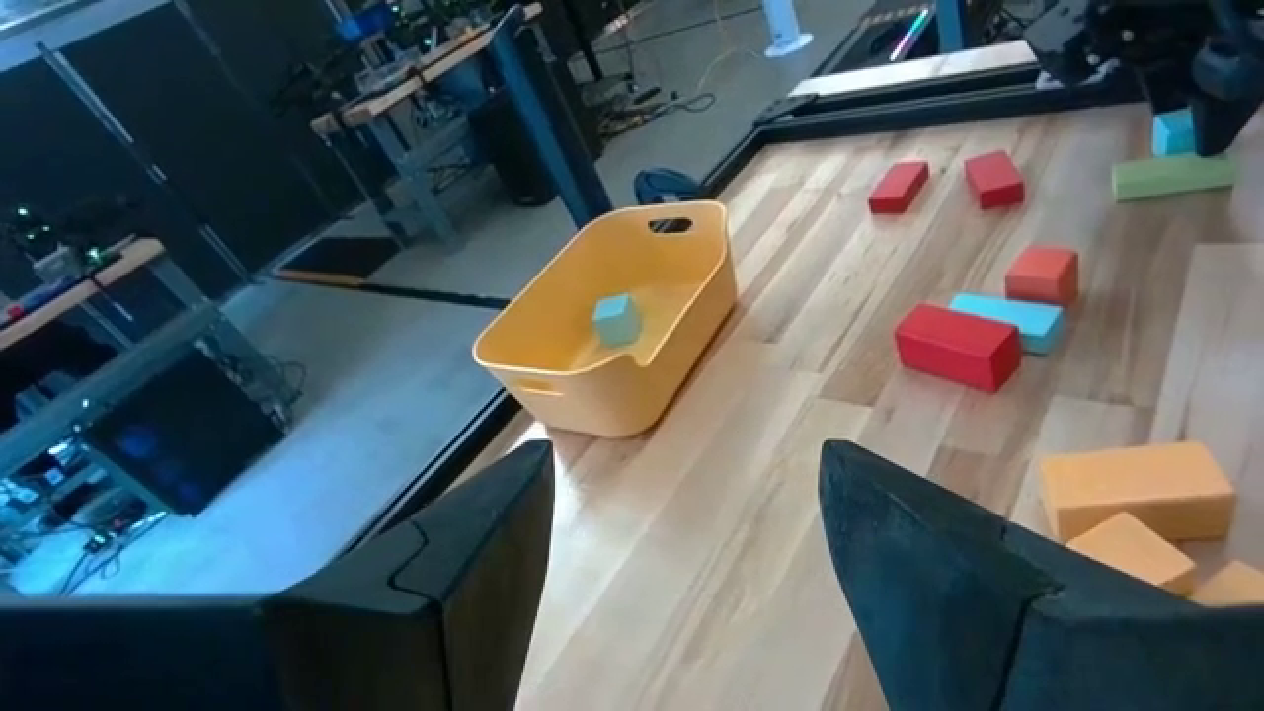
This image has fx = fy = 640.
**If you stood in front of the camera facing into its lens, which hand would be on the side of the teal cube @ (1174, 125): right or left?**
left

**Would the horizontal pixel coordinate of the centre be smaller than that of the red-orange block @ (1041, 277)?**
yes

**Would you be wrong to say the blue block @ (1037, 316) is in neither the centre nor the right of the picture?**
yes

